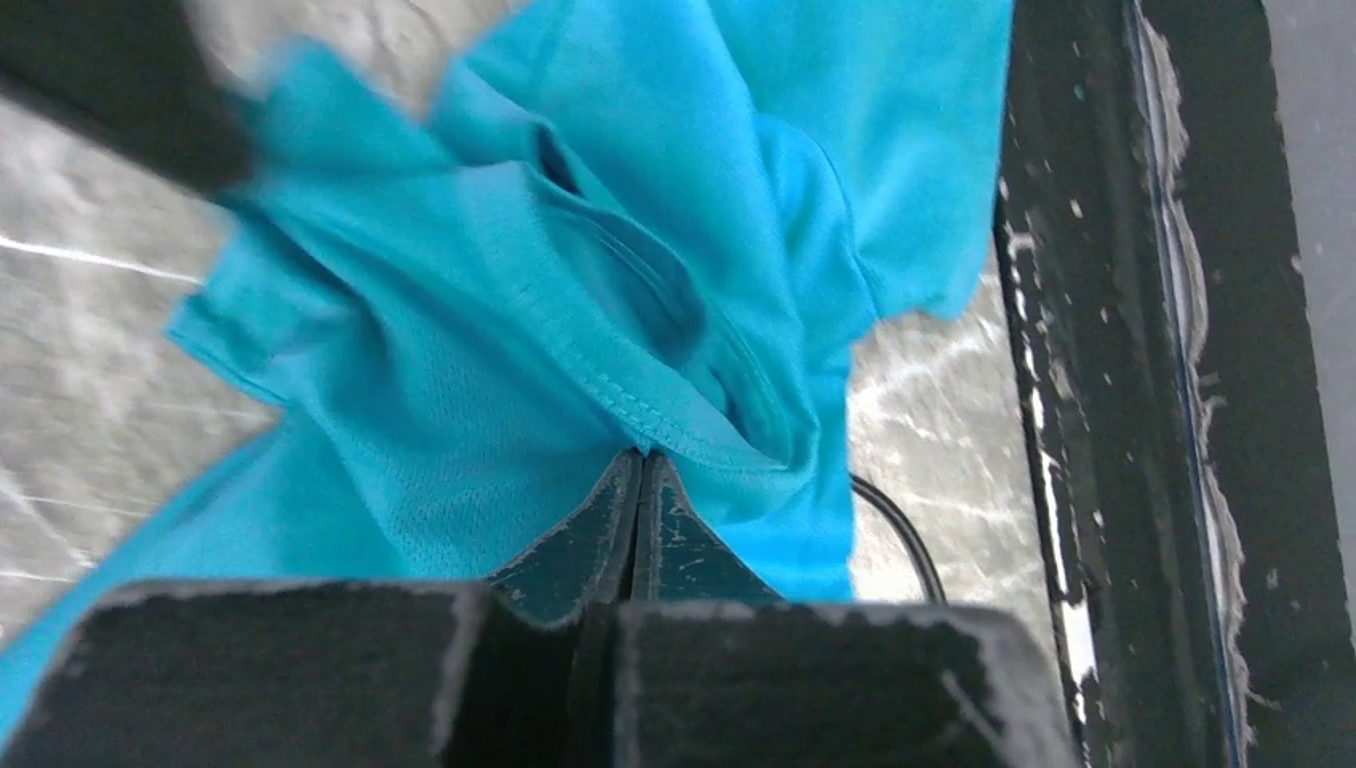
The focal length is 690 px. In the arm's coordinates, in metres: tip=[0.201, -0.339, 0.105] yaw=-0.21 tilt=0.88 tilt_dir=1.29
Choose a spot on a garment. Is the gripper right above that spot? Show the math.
Garment: at (544, 280)
Spot straight below the gripper: (636, 436)
Error right in the image ≈ -0.024 m
Error up in the image ≈ 0.042 m
Image right, in the arm's axes = (cos(yaw), sin(yaw)) = (cos(-0.21), sin(-0.21)) = (0.978, -0.208)
Image up, in the arm's axes = (-sin(yaw), cos(yaw)) = (0.208, 0.978)
Move = error right × image right + error up × image up = -0.024 × (0.978, -0.208) + 0.042 × (0.208, 0.978) = (-0.015, 0.046) m
New position = tip + move = (0.201, -0.339) + (-0.015, 0.046) = (0.186, -0.293) m
Length of the move = √((-0.015)² + 0.046²) = 0.048 m
Lined up (within 0.02 m)? 0.048 ≥ 0.02, so no
